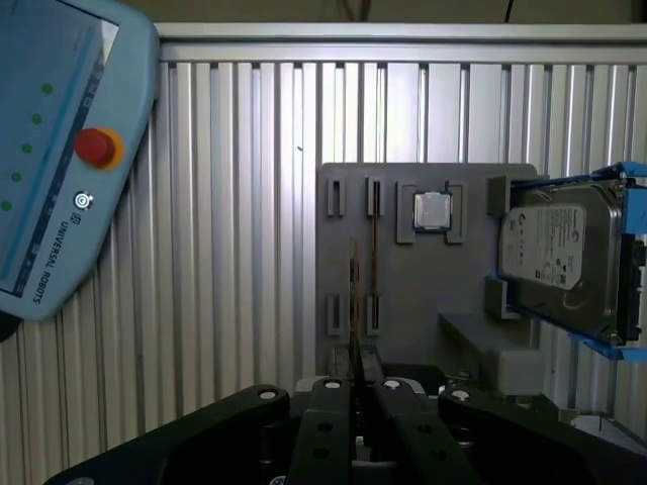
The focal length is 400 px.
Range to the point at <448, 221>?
I'd estimate 36.8 cm.
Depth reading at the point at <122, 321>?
The camera is 39.2 cm from the point at <122, 321>.
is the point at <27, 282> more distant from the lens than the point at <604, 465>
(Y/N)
Y
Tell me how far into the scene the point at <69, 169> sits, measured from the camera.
About 34.7 cm from the camera.
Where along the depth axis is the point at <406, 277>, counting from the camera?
Roughly 38.2 cm.
